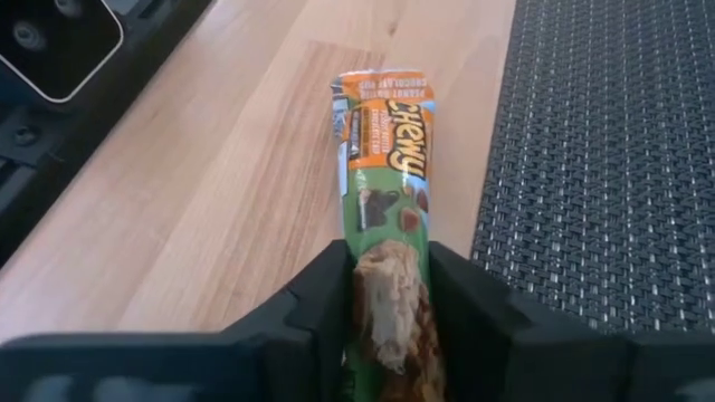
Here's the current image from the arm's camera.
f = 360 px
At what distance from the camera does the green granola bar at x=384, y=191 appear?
The green granola bar at x=384, y=191 appears at a camera distance of 10.2 cm.
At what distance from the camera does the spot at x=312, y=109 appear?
The spot at x=312, y=109 appears at a camera distance of 14.7 cm.
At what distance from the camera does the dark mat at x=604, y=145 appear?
The dark mat at x=604, y=145 appears at a camera distance of 13.7 cm.
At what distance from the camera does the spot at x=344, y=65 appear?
The spot at x=344, y=65 appears at a camera distance of 15.9 cm.
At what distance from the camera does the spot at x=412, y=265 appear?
The spot at x=412, y=265 appears at a camera distance of 9.1 cm.
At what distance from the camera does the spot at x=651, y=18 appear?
The spot at x=651, y=18 appears at a camera distance of 17.1 cm.
